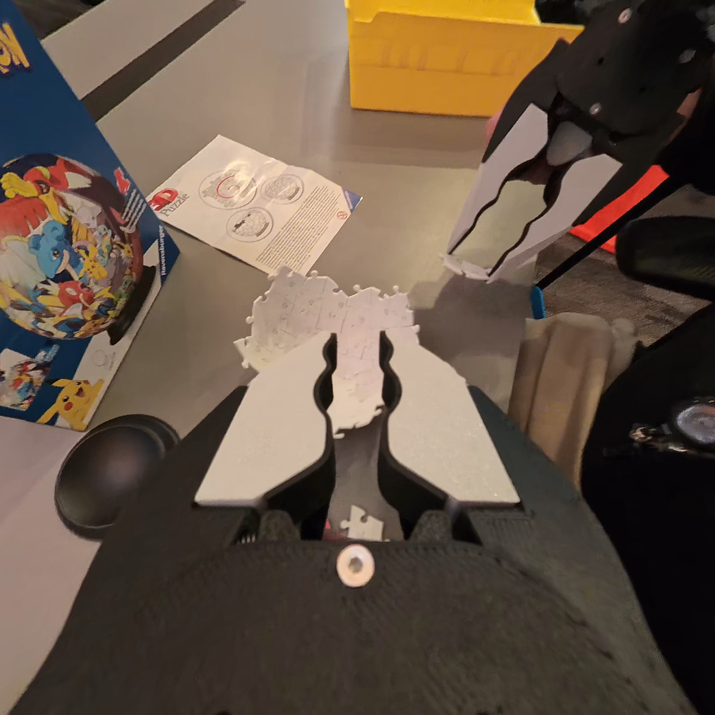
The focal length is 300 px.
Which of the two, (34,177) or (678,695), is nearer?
(678,695)

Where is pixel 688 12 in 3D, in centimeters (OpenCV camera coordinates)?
(17.5, -18.3, 15.9)

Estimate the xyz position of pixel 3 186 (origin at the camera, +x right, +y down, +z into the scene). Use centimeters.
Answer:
(-19.2, -9.3, 16.3)

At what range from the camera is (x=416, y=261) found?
1.089 feet

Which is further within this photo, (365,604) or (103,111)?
(103,111)

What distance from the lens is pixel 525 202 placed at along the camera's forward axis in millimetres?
377

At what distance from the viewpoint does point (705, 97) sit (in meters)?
0.22

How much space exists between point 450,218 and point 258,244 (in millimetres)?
226

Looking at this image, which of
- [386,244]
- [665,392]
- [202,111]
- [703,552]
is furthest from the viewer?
[202,111]

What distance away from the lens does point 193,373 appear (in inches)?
10.60

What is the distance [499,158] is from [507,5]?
48.0cm

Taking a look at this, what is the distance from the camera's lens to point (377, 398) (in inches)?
9.40

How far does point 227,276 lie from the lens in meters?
0.31

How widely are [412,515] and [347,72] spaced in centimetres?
61.5

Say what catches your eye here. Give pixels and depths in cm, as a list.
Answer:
- instruction sheet (255,205): 34.8 cm
- part-built puzzle ball (329,309): 25.7 cm
- yellow bin (445,66): 37.5 cm
- black round stand (112,464): 22.6 cm
- fragment (464,267): 24.7 cm
- blue puzzle box (69,251): 20.4 cm

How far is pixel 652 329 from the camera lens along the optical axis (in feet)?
3.85

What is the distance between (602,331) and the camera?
33.3 cm

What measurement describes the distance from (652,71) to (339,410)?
11.17 inches
